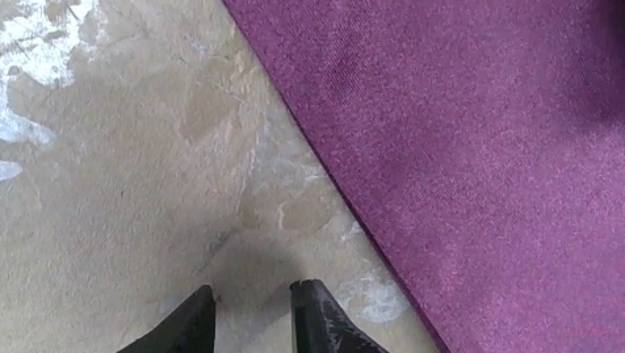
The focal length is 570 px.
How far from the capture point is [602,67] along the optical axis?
5.93 inches

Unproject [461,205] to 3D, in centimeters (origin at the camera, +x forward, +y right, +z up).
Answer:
(15.5, 4.0, -0.8)

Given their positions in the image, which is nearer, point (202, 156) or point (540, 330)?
point (202, 156)

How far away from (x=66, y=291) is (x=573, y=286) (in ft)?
0.470

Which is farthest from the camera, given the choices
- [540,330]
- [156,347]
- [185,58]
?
[540,330]

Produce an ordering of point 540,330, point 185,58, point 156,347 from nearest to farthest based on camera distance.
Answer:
point 156,347
point 185,58
point 540,330

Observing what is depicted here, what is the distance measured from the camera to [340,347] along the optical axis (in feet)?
0.330

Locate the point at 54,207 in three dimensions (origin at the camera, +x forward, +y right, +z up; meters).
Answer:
(0.135, -0.063, -0.008)

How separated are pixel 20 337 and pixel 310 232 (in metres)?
0.081

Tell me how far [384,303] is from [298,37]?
0.252 ft

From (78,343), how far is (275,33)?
95mm

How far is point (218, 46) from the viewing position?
0.133 m

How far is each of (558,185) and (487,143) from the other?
26 mm

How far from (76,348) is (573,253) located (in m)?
0.142

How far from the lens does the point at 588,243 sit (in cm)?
16.5

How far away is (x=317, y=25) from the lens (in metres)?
0.136

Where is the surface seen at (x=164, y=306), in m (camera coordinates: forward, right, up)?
(0.147, -0.039, -0.035)

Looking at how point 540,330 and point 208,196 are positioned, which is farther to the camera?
point 540,330

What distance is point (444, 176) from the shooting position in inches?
5.99

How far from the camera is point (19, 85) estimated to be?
5.00 inches

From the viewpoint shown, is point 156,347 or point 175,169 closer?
point 156,347

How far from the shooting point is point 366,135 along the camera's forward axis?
14.5 cm

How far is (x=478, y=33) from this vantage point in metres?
0.143
